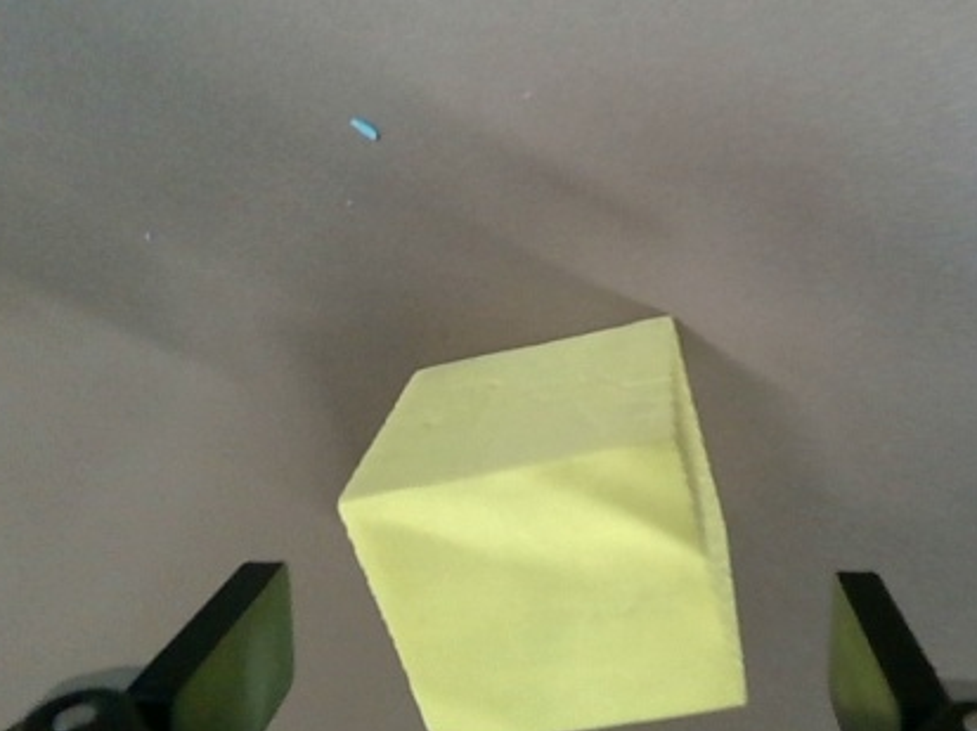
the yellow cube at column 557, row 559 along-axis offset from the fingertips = 0.5 cm
